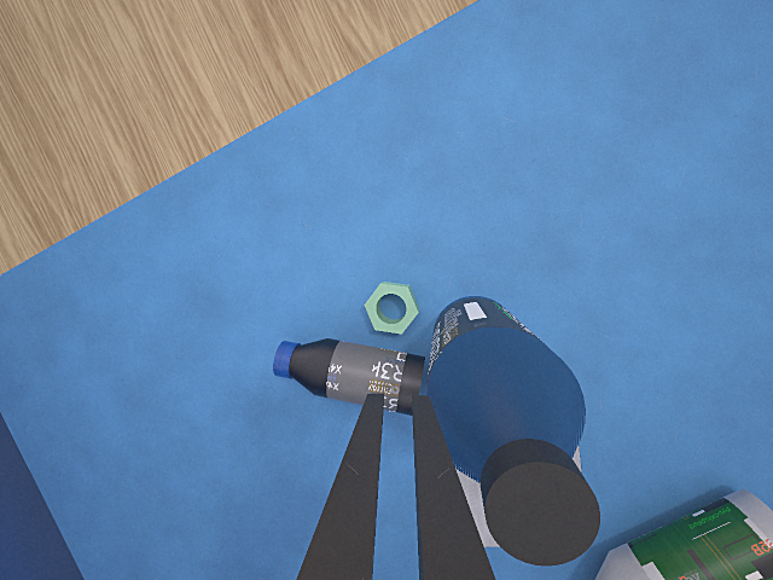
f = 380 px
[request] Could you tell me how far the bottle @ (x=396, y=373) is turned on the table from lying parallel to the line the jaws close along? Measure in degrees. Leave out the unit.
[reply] 7
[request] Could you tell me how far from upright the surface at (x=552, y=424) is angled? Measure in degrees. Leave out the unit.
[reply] 26
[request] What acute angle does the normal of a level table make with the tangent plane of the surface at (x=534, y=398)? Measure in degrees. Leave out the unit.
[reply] 26
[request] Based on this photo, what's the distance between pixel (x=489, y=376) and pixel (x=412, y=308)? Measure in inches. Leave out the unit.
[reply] 6
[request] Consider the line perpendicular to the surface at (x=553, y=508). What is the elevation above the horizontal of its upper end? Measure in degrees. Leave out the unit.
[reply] 90
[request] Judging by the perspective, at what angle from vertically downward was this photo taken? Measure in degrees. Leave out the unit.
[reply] 10
